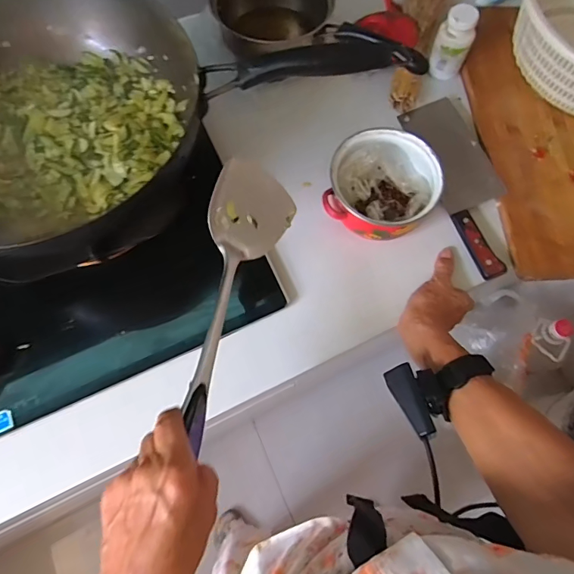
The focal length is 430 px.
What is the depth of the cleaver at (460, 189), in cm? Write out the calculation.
Opposite edges: (419, 106), (505, 272)
Actual size ~ 26.5 cm
Apparent size = sqrt((505 - 419)**2 + (272 - 106)**2) = 187 px
Depth = focal length * actual size / apparent size = 430 * 26.5 / 187 = 60.9 cm
